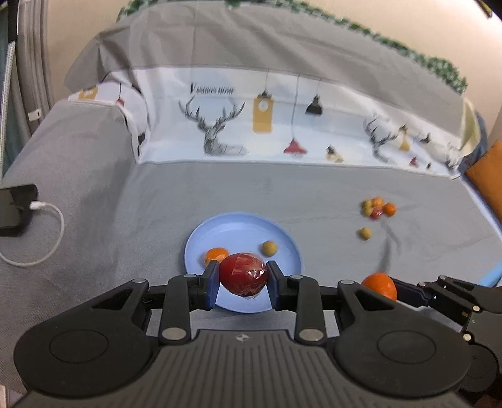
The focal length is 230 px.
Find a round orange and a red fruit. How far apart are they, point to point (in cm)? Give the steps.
Round orange: pixel (389, 208), depth ~ 55.3 cm
Red fruit: pixel (243, 272), depth ~ 13.0 cm
Gap across the image ~ 40.1 cm
Depth gap = 55.3 - 13.0 = 42.3 cm
Straight-line distance = sqrt(gap across the image**2 + depth gap**2) = sqrt(40.1**2 + 42.3**2) = 58.3 cm
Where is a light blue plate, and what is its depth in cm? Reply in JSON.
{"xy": [232, 231], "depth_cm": 43.2}
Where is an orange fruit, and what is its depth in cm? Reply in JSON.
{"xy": [379, 282], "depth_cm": 16.8}
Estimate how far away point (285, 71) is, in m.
0.599
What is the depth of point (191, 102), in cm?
60.4
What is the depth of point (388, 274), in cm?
40.6
